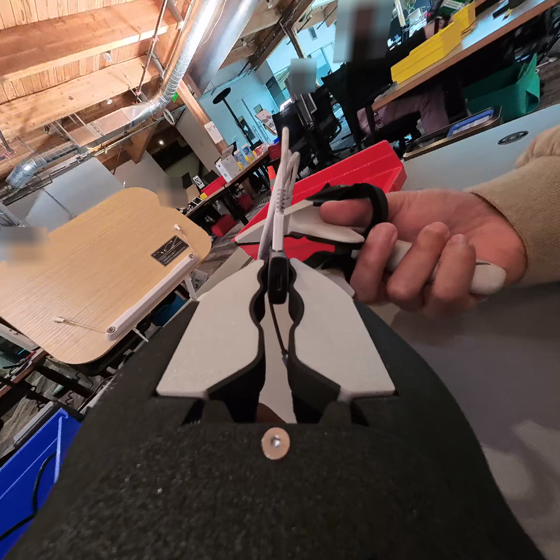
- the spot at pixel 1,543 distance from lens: 29.8 centimeters.
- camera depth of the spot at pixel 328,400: 6.6 centimeters.
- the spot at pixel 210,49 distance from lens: 436.2 centimeters.
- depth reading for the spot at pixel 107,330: 38.8 centimeters.
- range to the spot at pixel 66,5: 294.7 centimeters.
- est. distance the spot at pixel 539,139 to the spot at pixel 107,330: 56.2 centimeters.
